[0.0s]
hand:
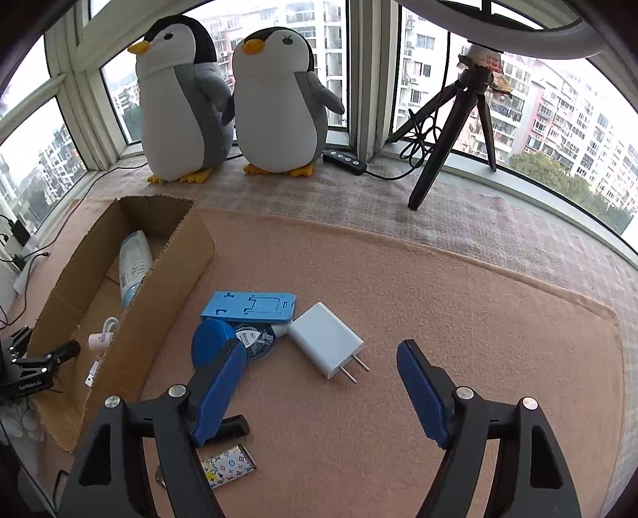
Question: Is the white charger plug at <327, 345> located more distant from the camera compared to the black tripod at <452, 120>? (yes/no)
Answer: No

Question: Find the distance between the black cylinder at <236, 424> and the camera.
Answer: 141 millimeters

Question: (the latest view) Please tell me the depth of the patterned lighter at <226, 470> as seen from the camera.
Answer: 123 millimeters

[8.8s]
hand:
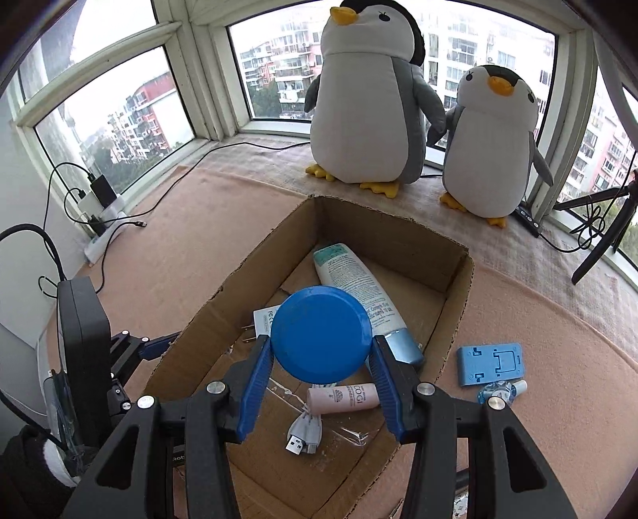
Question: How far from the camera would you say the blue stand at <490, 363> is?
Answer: 175 millimeters

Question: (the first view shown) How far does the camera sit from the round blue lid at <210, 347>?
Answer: 164 millimeters

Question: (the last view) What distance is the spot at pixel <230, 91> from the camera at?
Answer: 436 millimeters

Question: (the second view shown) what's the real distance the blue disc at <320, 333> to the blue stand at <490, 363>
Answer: 177 millimeters

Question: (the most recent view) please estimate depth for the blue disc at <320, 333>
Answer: 110 millimeters

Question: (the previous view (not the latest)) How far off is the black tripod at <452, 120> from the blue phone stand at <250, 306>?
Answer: 278 millimeters

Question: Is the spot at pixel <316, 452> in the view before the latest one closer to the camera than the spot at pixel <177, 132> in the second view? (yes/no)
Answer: Yes

